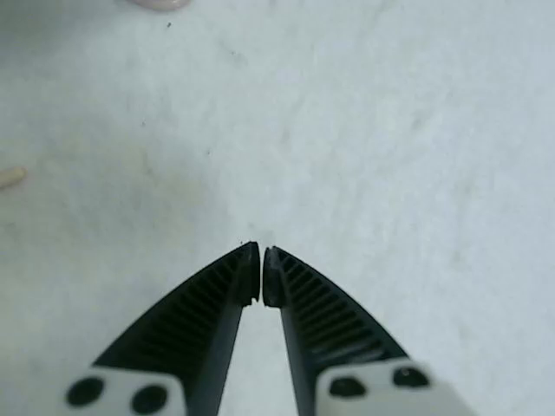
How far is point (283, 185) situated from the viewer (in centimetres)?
18.3

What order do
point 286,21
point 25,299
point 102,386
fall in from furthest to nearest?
point 286,21 → point 25,299 → point 102,386

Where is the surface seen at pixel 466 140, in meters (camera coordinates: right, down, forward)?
(0.093, -0.034, 0.200)

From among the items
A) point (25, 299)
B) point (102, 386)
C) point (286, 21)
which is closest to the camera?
point (102, 386)

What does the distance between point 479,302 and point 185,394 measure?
0.17m

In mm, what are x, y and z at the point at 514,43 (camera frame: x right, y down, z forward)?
(123, -88, 208)

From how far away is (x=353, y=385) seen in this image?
75mm

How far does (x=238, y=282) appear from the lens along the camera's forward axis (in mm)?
117

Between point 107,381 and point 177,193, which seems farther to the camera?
point 177,193

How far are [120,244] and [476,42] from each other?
20.2 centimetres

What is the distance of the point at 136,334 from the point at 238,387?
0.10m

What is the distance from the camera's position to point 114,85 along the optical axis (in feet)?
0.57

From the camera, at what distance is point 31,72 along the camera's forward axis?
16.7cm

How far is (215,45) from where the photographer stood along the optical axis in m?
0.18

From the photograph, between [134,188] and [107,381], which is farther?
[134,188]

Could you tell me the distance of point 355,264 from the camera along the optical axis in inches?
7.34

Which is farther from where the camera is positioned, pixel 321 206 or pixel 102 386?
pixel 321 206

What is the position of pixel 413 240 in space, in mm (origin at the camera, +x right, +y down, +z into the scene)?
(63, 16, 192)

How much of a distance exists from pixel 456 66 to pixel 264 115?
104mm

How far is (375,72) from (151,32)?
0.351 feet

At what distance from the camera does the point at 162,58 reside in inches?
6.98

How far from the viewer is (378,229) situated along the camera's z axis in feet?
0.62

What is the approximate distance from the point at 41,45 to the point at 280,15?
0.11 meters
